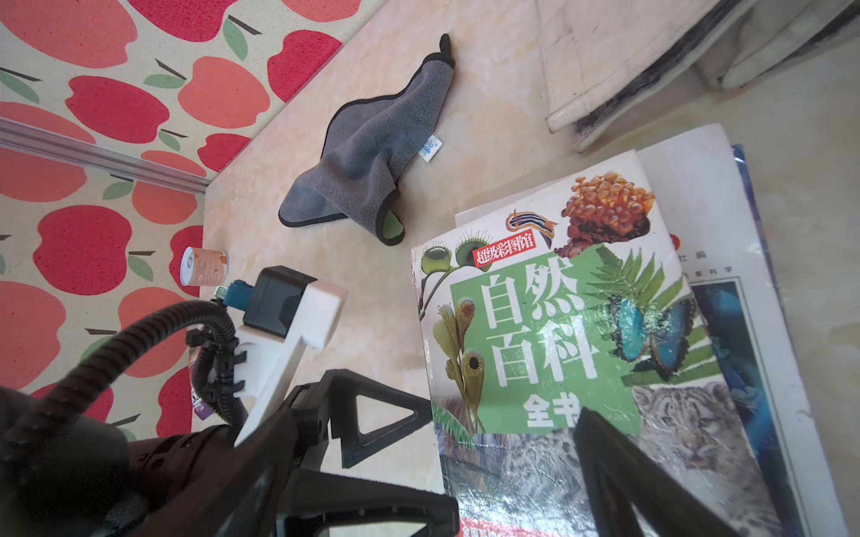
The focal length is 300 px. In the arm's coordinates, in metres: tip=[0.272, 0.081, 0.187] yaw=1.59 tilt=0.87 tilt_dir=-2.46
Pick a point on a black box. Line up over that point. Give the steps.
Black box: at (279, 302)
Going straight down, the gripper lands at: (538, 381)
Gap right in the image: about -0.089 m
Gap up in the image: about 0.041 m
Image right, in the arm's axes = (cos(yaw), sin(yaw)) = (cos(1.59), sin(1.59)) = (-0.019, 1.000)
Image up, in the arm's axes = (-sin(yaw), cos(yaw)) = (-1.000, -0.019)
Move = gap right * image right + gap up * image up = -0.089 * (-0.019, 1.000) + 0.041 * (-1.000, -0.019) = (-0.039, -0.090) m
Goal = tip + move = (0.272, 0.081) + (-0.039, -0.090) = (0.233, -0.009) m
Length of the move = sqrt((-0.039)^2 + (-0.090)^2) = 0.098 m
Lined up before the move (within 0.02 m)? 0.098 >= 0.02, so no
